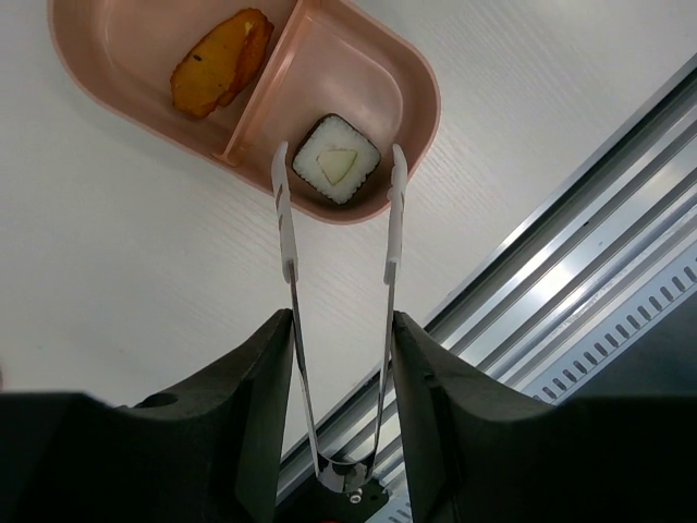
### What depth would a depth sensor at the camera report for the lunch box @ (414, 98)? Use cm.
24.6 cm

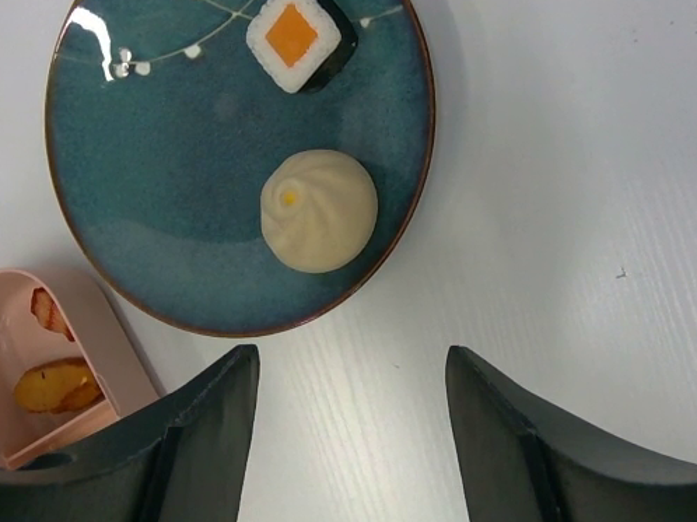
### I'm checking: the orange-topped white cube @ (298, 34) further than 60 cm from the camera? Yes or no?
No

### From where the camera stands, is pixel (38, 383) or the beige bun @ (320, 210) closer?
The beige bun @ (320, 210)

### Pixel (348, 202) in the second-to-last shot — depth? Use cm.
26.2 cm

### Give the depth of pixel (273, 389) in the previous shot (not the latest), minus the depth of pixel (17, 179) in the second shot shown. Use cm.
-24.3 cm

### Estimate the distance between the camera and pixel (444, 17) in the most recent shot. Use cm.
27.0 cm

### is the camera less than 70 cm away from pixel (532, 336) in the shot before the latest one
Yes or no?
Yes

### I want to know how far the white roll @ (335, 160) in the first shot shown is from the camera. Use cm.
24.2 cm

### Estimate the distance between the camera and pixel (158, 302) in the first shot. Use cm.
29.1 cm

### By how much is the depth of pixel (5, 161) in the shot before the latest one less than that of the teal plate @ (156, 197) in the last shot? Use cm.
6.3 cm

